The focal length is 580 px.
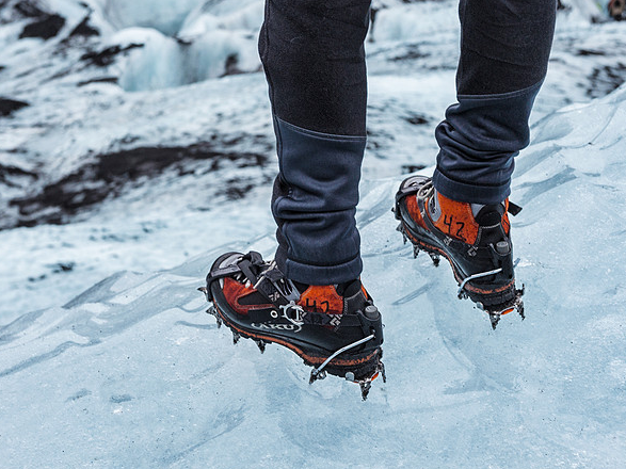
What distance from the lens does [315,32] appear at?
84 centimetres

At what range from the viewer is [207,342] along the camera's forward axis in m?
1.28

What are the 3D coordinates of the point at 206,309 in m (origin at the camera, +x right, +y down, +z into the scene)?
(-0.25, 0.18, 1.38)

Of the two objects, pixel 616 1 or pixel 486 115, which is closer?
pixel 486 115

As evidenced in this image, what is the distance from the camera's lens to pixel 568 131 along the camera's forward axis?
197 centimetres

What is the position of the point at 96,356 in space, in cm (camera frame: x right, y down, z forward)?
(-48, 27, 130)

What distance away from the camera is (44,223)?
3.02 metres

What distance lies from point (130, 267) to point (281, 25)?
1.52 meters

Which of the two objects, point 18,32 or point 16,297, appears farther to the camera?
point 18,32

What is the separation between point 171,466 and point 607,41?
596 cm

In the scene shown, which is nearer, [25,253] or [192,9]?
[25,253]

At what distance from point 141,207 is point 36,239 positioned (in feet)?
1.71

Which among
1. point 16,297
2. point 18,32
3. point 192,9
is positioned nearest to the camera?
point 16,297

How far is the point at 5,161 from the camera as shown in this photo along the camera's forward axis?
12.5ft

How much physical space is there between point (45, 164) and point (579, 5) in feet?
23.5

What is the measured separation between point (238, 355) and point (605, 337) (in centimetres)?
76

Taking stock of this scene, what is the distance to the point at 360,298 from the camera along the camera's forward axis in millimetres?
1044

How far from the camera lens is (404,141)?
3183 mm

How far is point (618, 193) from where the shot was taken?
1.49 metres

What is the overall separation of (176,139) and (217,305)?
2.61 meters

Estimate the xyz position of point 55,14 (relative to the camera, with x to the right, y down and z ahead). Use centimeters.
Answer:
(-332, -284, 773)

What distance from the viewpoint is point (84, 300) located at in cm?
175

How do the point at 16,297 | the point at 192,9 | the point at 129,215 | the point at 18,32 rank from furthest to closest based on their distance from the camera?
the point at 192,9
the point at 18,32
the point at 129,215
the point at 16,297
